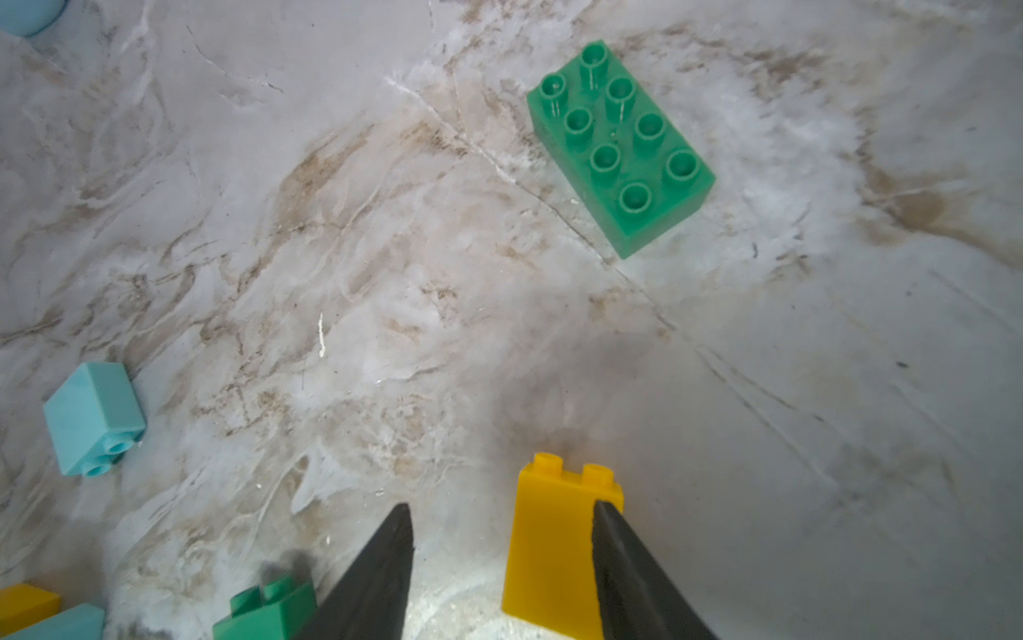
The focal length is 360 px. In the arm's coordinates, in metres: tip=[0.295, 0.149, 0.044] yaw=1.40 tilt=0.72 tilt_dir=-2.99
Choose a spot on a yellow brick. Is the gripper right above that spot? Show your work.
Yellow brick: pixel (553, 543)
Spot straight below the gripper: (520, 506)
Gap right in the image ≈ 0.010 m
Gap up in the image ≈ -0.008 m
Image right, in the arm's axes = (cos(yaw), sin(yaw)) = (cos(1.40), sin(1.40)) = (0.170, 0.985)
Image up, in the arm's axes = (-sin(yaw), cos(yaw)) = (-0.985, 0.170)
Move = gap right × image right + gap up × image up = 0.010 × (0.170, 0.985) + (-0.008) × (-0.985, 0.170) = (0.010, 0.008) m
New position = tip + move = (0.295, 0.149) + (0.010, 0.008) = (0.305, 0.157) m
Distance to move = √(0.010² + 0.008²) = 0.013 m
Lined up (within 0.02 m)? 0.013 < 0.02, so yes
